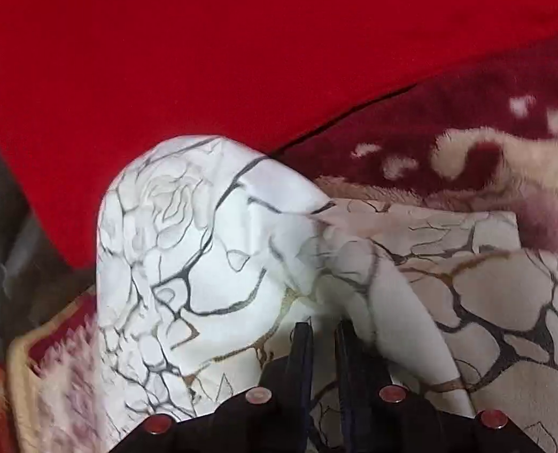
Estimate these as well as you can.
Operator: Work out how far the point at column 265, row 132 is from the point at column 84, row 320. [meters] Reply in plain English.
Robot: I get 0.367 m.
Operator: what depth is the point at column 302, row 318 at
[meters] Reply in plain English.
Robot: The depth is 0.108 m.
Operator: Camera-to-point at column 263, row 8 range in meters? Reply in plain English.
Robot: Roughly 0.218 m.
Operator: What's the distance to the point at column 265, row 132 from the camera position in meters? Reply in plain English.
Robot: Depth: 0.268 m.
